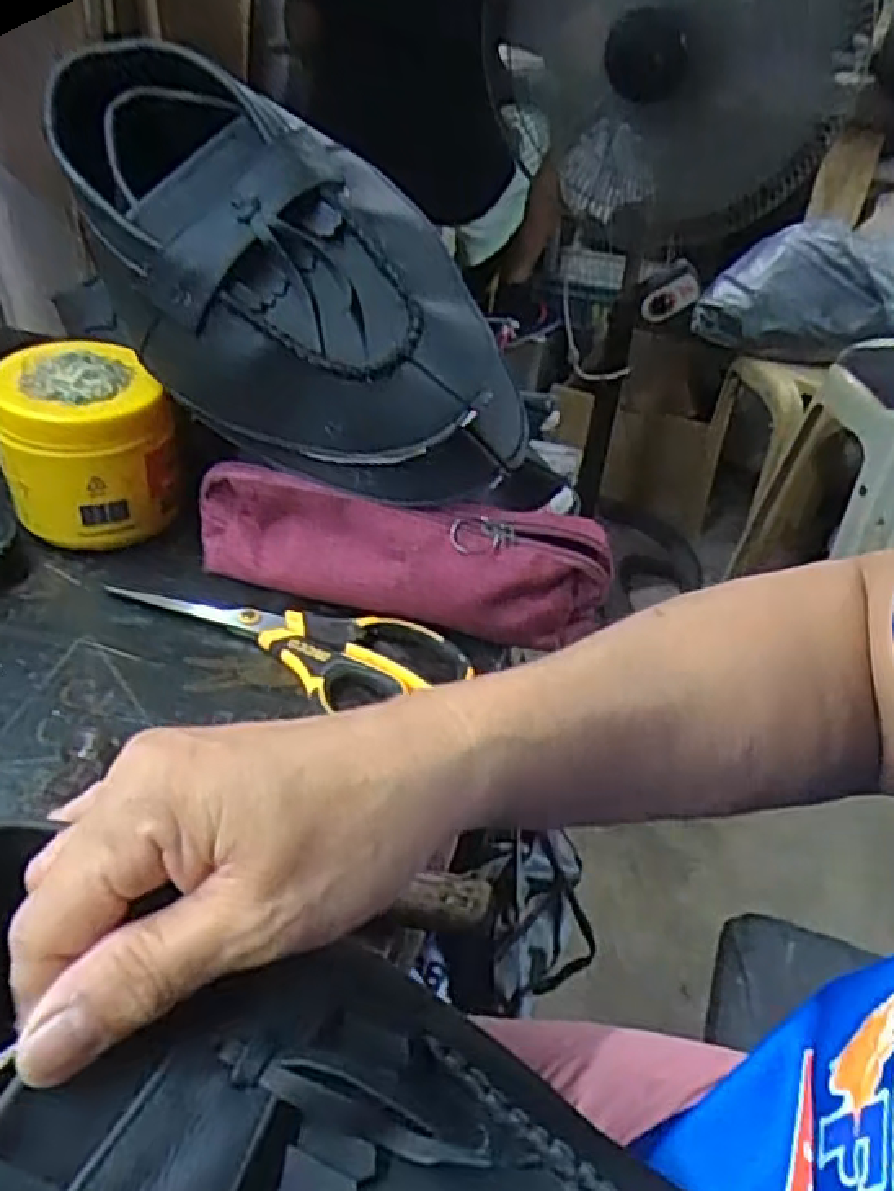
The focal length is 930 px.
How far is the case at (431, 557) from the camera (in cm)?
51.2
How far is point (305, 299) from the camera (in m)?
0.455
